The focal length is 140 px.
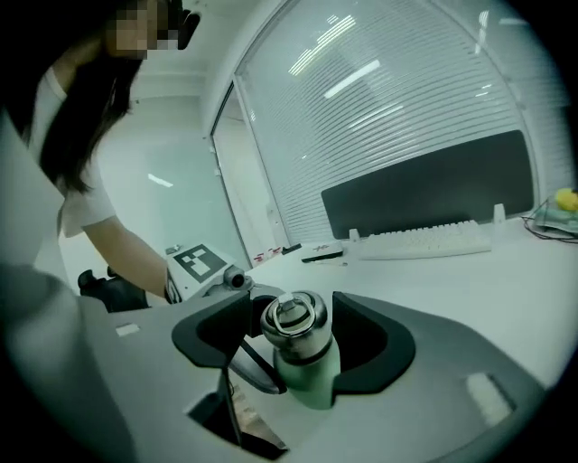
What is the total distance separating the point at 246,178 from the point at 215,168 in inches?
20.30

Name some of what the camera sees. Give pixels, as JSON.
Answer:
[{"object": "steel lid", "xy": [291, 319]}]

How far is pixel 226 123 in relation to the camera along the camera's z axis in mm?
1773

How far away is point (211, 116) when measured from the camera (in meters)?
1.192

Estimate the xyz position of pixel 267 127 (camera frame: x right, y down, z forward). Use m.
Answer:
(-0.142, -0.612, 0.739)

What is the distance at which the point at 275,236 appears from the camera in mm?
2091

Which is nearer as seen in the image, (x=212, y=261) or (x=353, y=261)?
(x=212, y=261)

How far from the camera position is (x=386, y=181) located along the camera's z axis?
388 millimetres

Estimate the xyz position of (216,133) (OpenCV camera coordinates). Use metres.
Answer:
(-0.942, -1.166, 1.415)

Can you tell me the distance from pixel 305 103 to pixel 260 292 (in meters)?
0.765

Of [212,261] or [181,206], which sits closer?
[212,261]

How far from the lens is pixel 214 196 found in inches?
57.31

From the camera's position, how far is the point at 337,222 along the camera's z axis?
0.577 m

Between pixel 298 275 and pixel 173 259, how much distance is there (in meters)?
0.371

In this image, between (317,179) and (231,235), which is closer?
(317,179)

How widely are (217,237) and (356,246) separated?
1.466m

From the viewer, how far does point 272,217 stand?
207.8cm

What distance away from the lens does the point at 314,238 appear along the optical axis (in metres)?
0.731
